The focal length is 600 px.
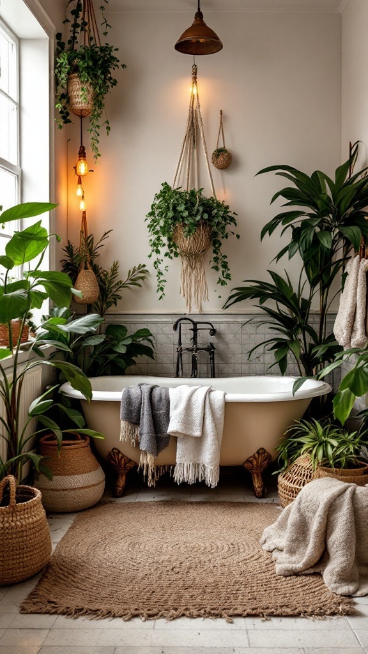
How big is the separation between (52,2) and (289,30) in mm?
1687

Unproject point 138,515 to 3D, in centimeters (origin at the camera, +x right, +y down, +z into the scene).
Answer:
(-25, 103, 326)

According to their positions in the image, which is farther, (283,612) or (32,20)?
(32,20)

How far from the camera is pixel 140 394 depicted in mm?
3467

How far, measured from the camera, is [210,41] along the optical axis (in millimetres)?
3709

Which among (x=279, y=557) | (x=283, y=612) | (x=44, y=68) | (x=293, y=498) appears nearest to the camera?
(x=283, y=612)

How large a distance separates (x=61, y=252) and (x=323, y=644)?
3.02 metres

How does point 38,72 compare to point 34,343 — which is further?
point 38,72

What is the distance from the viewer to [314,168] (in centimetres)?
438

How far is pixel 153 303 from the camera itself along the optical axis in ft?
14.5

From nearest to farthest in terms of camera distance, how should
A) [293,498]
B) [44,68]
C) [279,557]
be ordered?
[279,557], [293,498], [44,68]

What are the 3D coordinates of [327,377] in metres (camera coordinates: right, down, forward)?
(1.04, 0.37, 4.34)

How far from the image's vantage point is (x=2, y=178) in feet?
11.8

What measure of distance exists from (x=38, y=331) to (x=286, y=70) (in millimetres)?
2581

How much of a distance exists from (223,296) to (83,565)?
230cm

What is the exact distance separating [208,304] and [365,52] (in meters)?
1.95

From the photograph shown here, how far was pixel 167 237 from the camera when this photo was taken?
4.17 m

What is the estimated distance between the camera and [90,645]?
2.05 metres

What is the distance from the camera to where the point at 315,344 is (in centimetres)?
397

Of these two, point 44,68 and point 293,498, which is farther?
point 44,68

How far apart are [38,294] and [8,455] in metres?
0.77

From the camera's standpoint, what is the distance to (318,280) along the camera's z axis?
3.87m

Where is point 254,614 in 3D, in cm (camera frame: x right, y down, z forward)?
(26, 107, 224)
